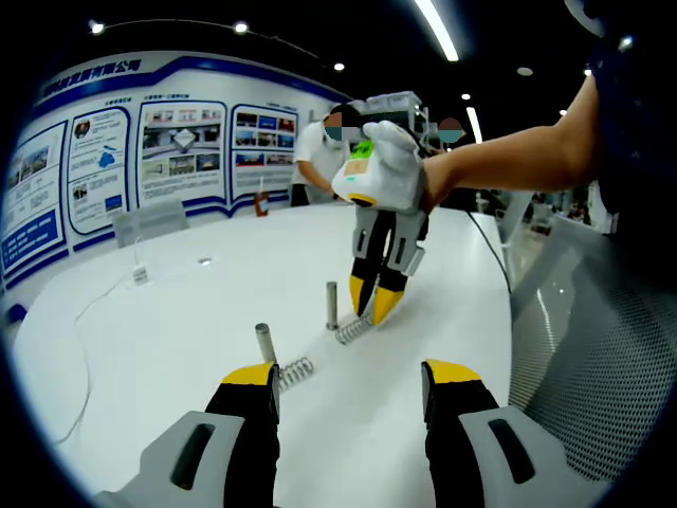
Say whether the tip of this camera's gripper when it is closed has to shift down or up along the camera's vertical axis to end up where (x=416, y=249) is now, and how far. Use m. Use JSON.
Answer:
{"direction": "up", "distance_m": 0.069}

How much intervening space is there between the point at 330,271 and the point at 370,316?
159mm

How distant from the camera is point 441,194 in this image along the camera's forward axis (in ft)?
0.707

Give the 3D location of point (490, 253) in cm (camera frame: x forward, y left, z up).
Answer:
(53.5, -40.4, 1.8)

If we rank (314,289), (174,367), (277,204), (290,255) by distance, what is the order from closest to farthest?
(174,367) → (314,289) → (290,255) → (277,204)

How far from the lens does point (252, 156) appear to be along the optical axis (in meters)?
2.088

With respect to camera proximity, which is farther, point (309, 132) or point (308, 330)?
point (309, 132)

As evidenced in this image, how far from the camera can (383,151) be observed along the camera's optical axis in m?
0.160

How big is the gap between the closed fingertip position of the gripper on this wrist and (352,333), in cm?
13.0

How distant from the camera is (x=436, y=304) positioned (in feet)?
0.998

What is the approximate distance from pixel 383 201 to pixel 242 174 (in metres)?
2.353

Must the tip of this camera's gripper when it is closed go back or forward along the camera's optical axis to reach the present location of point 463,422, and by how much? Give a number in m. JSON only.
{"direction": "back", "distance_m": 0.065}

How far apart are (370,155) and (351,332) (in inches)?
7.25

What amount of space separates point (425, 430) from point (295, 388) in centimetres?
11.4

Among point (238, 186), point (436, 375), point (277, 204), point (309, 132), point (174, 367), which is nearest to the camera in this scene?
point (436, 375)

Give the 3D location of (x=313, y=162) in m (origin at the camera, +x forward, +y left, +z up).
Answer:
(1.340, 0.208, 0.628)

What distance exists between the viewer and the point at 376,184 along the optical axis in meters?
0.170

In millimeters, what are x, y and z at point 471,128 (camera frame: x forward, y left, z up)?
(3409, -2505, 2625)

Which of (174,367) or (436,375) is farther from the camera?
(174,367)

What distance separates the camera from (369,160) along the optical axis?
0.171 meters

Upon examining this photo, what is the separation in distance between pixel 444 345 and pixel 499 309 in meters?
0.140

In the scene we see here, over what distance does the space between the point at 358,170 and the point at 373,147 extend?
0.025 meters

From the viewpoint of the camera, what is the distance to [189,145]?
1496 mm

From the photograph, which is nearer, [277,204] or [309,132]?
[309,132]

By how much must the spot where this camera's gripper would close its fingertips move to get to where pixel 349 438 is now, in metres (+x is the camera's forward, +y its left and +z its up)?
(0.009, 0.001, -0.071)

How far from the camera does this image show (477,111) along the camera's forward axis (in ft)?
10.364

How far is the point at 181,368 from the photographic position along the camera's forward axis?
0.540 ft
